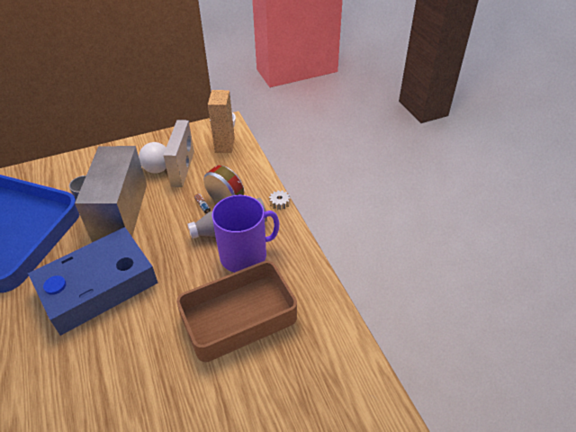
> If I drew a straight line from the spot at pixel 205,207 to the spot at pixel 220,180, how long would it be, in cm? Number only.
7.5
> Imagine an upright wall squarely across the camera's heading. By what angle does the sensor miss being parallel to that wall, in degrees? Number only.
46
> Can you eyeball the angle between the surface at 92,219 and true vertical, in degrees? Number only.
0
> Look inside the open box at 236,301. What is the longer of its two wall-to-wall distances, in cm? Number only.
16.8
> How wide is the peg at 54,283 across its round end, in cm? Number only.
3.4
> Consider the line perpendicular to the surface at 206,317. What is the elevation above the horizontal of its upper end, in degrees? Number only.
90
